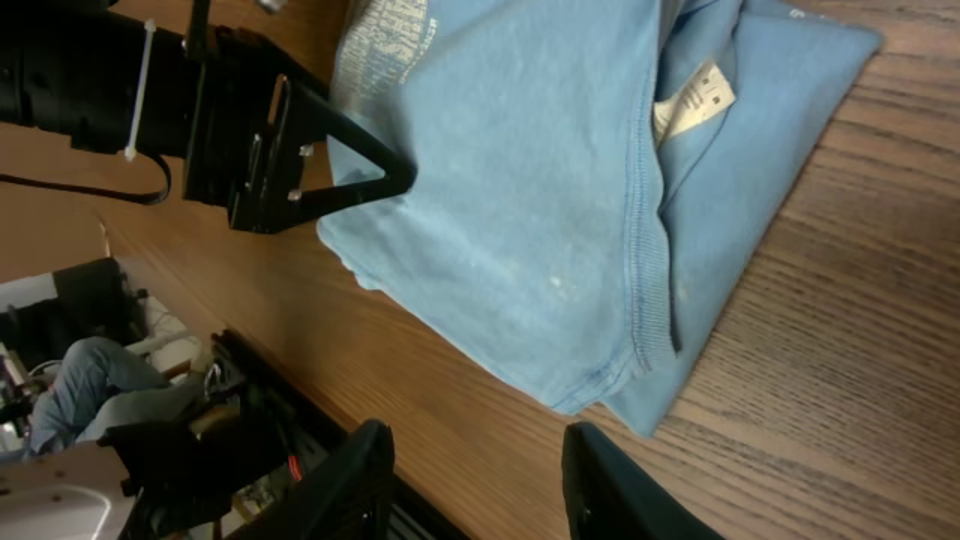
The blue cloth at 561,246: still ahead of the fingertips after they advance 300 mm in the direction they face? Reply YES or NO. NO
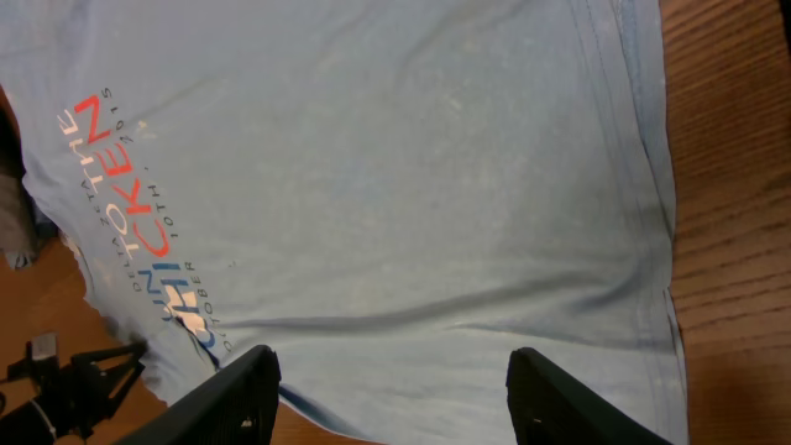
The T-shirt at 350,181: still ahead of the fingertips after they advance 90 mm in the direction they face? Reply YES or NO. YES
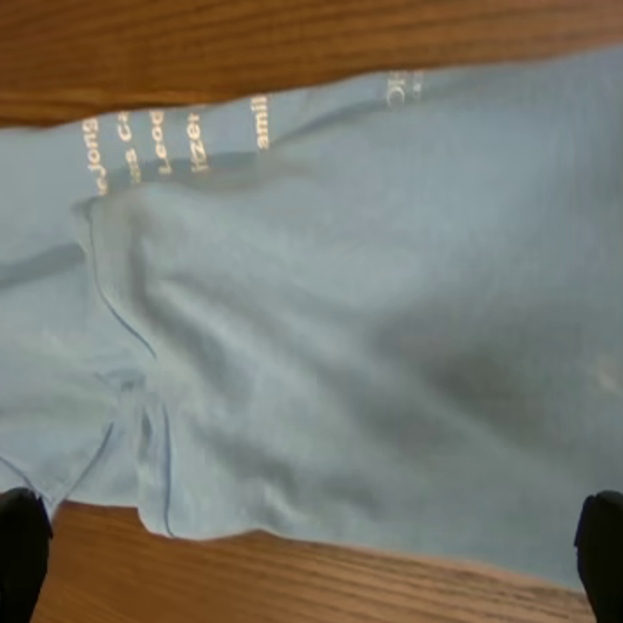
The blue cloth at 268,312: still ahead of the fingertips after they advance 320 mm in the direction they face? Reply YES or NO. NO
